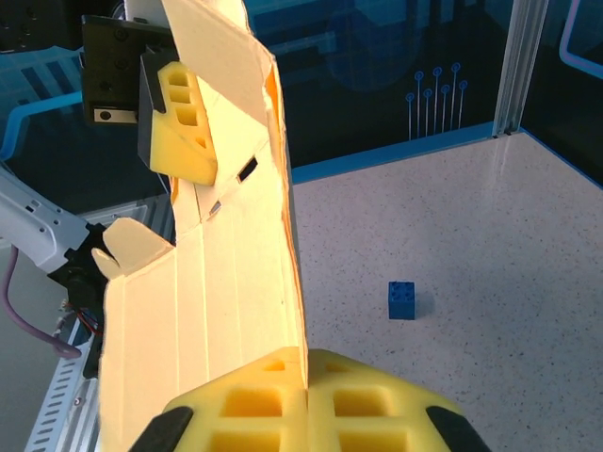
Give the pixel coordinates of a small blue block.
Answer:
(401, 299)

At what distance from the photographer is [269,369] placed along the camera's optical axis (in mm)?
78

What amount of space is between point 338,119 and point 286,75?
13.8 cm

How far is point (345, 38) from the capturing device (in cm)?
65.1

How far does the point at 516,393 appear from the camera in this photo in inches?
15.08

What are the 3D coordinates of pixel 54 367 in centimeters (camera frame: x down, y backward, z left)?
(19.3, -50.9, 34.7)

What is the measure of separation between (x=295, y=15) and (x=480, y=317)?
0.550 meters

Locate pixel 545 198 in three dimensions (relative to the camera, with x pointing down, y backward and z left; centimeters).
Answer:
(-5.1, -58.9, -39.0)

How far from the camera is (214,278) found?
163 millimetres

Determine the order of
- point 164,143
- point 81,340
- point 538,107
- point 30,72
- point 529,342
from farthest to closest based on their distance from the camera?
point 538,107, point 30,72, point 81,340, point 529,342, point 164,143

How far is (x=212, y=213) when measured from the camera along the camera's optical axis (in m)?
0.178

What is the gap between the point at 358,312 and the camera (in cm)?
49.2

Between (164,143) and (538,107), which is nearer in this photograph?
(164,143)

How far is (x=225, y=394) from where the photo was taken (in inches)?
2.69

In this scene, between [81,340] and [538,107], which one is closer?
[81,340]

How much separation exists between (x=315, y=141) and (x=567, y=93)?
1.506ft

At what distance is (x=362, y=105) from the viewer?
738mm

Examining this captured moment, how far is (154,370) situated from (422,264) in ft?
1.415
